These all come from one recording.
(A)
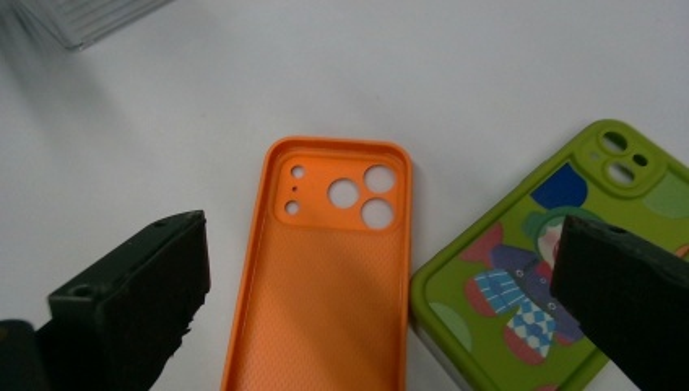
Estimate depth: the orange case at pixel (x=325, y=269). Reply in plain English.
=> The depth is 16.9 centimetres.
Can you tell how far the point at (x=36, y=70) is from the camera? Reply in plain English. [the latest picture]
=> Its depth is about 23.4 centimetres.
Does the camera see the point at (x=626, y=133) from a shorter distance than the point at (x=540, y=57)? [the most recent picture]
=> Yes.
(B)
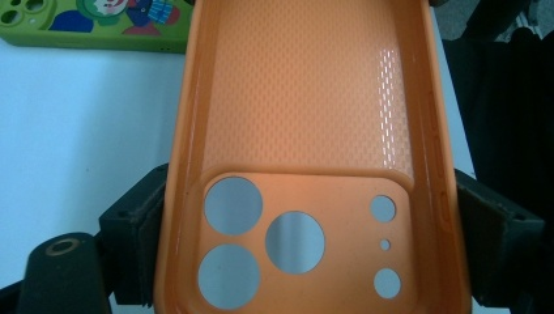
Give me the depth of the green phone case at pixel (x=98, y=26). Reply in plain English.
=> About 20.1 centimetres.
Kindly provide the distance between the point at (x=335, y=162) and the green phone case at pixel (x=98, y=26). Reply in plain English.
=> Looks like 20.7 centimetres.
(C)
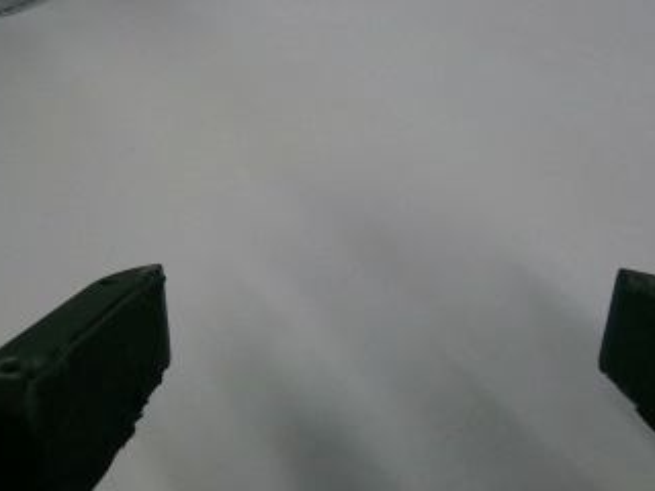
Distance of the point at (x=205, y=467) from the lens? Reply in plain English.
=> It's roughly 11.8 centimetres from the lens.
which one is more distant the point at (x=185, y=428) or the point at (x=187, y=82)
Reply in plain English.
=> the point at (x=187, y=82)
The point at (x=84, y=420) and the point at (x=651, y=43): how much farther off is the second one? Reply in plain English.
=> 13.9 centimetres farther.
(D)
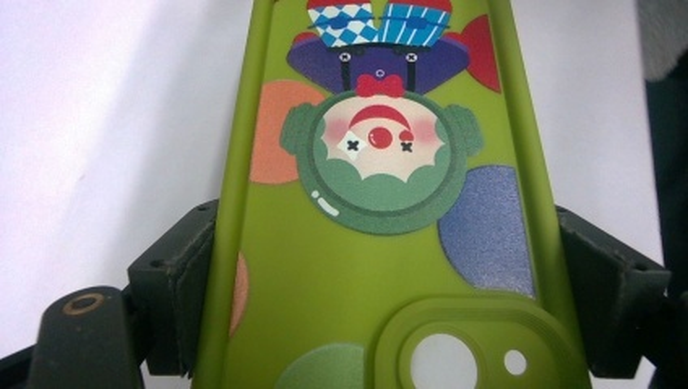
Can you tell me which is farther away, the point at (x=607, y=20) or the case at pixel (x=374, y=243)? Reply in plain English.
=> The point at (x=607, y=20) is further.
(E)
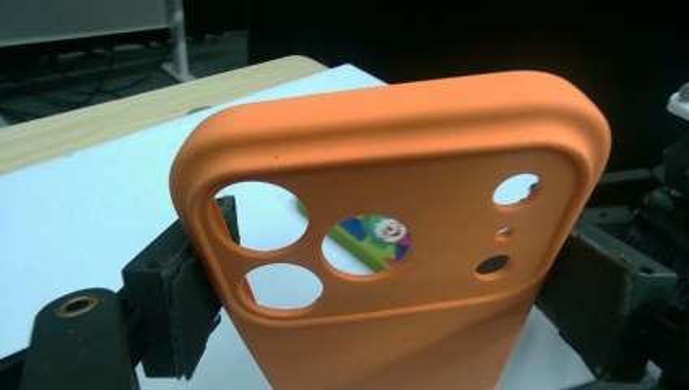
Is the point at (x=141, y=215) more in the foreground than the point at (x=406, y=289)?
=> No.
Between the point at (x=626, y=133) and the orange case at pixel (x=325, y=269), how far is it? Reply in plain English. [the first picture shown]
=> It comes to 16.9 centimetres.
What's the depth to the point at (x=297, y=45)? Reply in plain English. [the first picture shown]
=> 23.1 centimetres.
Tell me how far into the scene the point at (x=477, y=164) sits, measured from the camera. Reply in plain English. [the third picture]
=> I'd say 17.0 centimetres.
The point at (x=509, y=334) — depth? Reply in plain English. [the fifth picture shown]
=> Close to 9.1 centimetres.
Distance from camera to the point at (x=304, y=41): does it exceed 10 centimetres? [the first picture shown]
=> Yes.
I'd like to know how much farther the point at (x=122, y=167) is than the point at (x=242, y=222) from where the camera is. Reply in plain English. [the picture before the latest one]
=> Roughly 8.8 centimetres.
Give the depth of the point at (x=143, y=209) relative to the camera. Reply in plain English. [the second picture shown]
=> The depth is 6.6 centimetres.
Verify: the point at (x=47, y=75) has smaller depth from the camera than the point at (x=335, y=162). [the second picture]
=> No.
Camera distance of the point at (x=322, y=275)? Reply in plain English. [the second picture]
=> Roughly 8.0 centimetres from the viewpoint.
